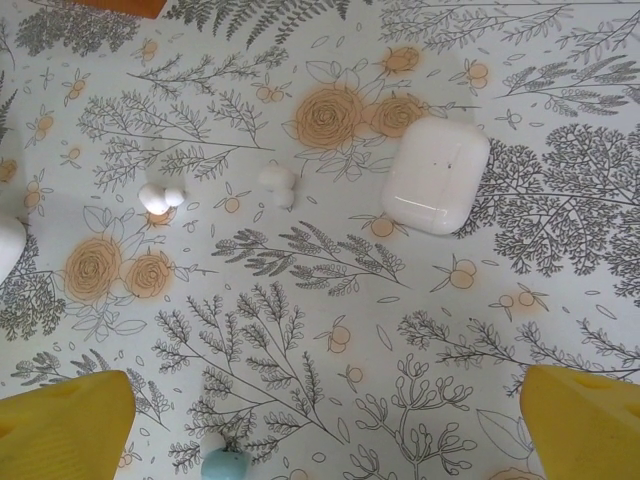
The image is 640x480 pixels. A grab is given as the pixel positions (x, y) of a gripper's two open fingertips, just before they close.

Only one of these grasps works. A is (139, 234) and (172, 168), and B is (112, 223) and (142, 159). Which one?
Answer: A

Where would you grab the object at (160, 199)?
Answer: [[129, 178], [205, 226]]

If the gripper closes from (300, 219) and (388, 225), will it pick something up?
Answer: No

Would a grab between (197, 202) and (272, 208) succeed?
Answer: No

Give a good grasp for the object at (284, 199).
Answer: [[255, 209], [310, 166]]

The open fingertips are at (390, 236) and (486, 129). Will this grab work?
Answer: Yes

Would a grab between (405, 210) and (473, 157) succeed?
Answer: No

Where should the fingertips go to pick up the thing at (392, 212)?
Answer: [[374, 162], [499, 198]]

